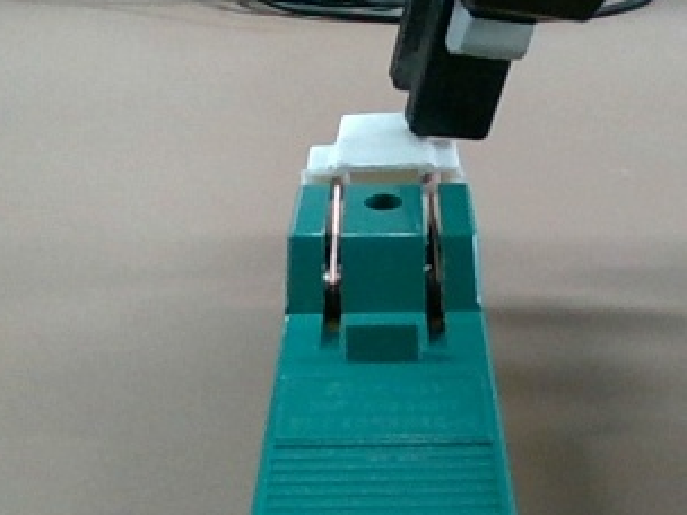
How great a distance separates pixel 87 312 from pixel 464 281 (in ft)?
0.390

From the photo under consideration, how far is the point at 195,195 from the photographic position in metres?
0.320

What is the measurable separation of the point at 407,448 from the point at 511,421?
6.0 centimetres

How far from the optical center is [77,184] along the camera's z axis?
0.331 metres

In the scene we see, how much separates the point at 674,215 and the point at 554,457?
0.448ft

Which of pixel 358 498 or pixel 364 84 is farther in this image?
pixel 364 84

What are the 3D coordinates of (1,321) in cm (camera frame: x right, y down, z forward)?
(-9.4, 1.8, 24.9)

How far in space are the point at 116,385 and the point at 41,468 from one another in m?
0.031

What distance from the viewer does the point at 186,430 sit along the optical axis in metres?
0.205

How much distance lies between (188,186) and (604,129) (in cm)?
17.5

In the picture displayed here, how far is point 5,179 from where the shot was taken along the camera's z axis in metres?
0.337

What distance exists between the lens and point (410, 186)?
20.6cm

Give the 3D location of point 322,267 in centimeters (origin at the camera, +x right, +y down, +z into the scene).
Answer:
(-0.4, 0.2, 18.8)

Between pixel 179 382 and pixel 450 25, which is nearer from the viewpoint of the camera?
pixel 450 25

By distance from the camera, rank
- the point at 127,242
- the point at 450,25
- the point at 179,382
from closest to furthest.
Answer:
1. the point at 450,25
2. the point at 179,382
3. the point at 127,242

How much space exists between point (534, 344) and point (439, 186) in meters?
0.056

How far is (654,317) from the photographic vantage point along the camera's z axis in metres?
0.239

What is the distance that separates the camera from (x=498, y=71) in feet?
0.689

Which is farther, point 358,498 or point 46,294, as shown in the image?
point 46,294

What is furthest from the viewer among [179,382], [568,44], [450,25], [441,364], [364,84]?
[568,44]

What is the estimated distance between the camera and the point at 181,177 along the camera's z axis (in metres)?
0.333

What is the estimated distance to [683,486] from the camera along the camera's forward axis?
18.1 cm

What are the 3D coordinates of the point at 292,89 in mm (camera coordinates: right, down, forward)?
(-23, -80, 422)
